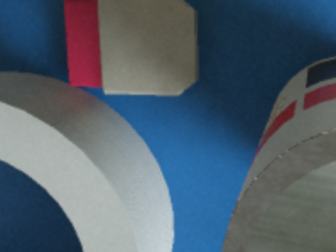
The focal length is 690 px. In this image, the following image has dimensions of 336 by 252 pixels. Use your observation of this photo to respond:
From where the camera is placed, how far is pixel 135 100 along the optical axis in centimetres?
25.0

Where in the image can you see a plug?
[132, 43]

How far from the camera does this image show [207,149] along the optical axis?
248mm

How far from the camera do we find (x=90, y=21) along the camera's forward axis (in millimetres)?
240

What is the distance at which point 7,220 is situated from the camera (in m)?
0.269
